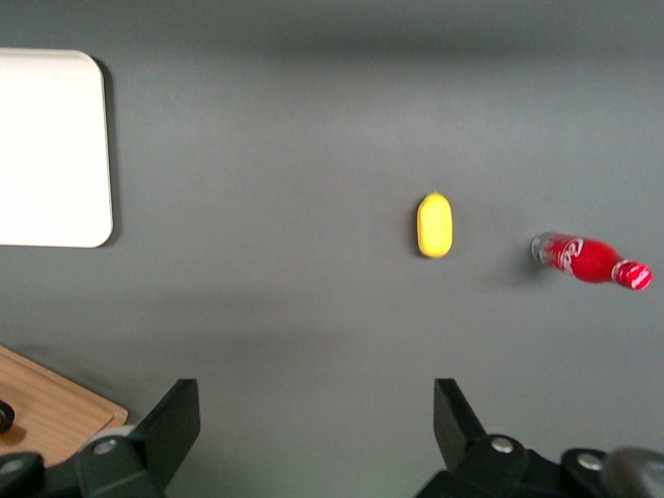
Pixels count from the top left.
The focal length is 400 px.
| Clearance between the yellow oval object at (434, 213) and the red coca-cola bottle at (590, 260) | 126 mm |
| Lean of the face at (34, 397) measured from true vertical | 7 degrees |
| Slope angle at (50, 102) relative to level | 0 degrees |
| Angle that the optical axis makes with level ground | 80 degrees |
